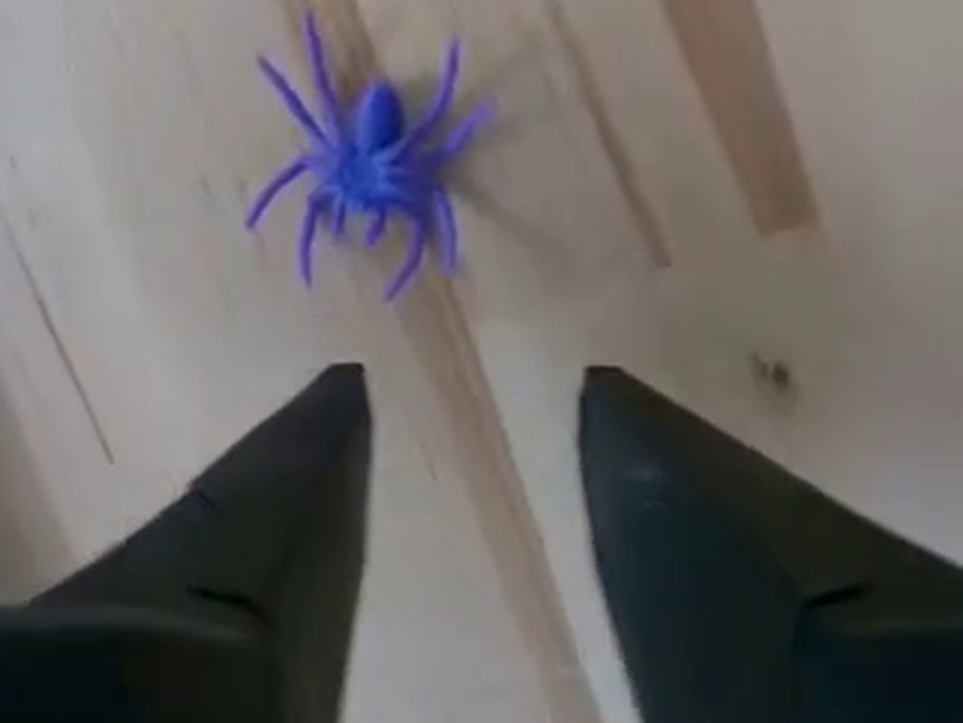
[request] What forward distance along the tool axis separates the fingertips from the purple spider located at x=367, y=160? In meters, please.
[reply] 0.018 meters
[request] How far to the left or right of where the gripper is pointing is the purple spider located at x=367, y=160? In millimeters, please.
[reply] Left: 14 millimeters
